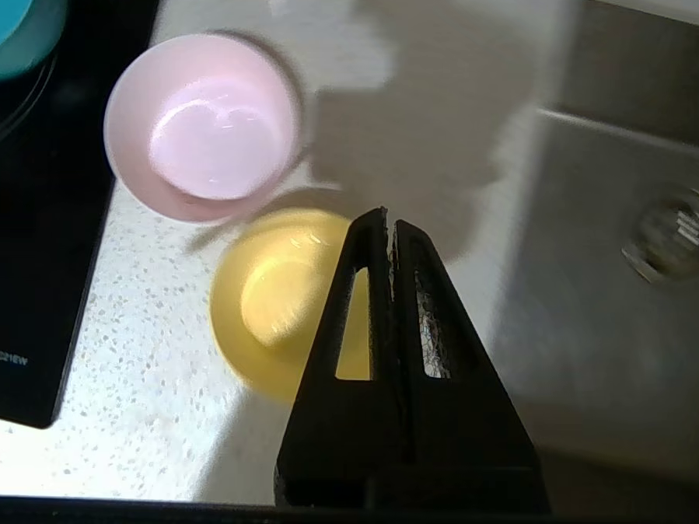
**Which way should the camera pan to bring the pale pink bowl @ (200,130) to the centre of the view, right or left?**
Left

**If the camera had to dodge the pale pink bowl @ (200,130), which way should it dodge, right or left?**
Right

